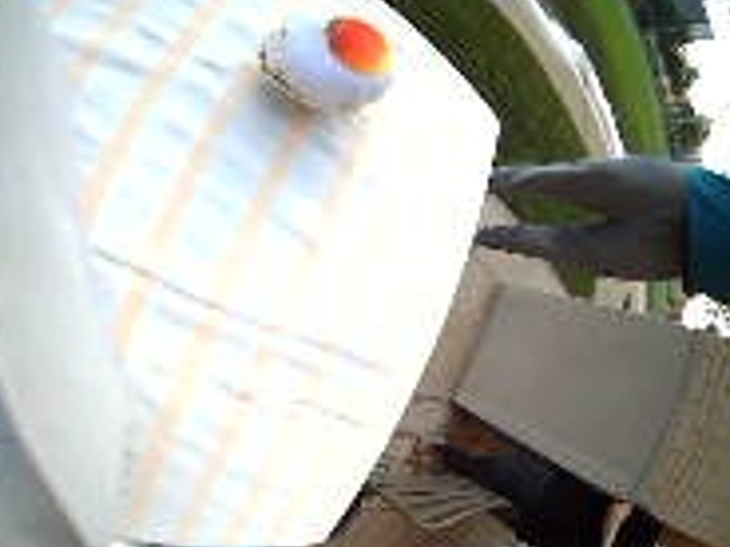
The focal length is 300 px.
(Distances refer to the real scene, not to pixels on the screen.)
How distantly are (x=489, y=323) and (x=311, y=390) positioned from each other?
5.769ft

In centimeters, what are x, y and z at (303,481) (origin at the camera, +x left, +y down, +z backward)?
(6.3, 26.4, -32.8)

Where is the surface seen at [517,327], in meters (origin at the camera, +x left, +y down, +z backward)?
(-0.900, 0.310, -1.700)

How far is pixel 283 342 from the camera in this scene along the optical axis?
0.919 feet

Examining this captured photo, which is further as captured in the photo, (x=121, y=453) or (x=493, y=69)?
(x=493, y=69)

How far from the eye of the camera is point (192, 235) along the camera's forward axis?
0.215 metres

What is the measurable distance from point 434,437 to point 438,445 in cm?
6.0

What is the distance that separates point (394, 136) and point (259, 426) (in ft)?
1.138

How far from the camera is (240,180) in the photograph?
23.1 cm

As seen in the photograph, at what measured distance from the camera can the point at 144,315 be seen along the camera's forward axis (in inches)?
7.88

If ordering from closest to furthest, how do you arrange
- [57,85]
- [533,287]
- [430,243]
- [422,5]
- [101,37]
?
[57,85] < [101,37] < [430,243] < [422,5] < [533,287]

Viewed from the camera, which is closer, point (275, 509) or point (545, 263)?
point (275, 509)

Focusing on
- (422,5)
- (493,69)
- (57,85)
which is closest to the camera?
(57,85)

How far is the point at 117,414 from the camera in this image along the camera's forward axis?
165 mm

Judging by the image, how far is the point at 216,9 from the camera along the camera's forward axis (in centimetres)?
18.7

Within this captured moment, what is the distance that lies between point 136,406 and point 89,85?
0.940 feet

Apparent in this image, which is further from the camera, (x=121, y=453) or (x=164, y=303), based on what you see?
(x=164, y=303)

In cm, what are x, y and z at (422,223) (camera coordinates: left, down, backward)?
(-7.1, -5.8, -36.3)

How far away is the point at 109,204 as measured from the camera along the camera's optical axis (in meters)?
0.170

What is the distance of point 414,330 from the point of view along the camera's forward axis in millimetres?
384

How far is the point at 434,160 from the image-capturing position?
1.189 ft

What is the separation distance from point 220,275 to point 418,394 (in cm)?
158.1

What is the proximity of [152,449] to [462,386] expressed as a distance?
1.869 metres
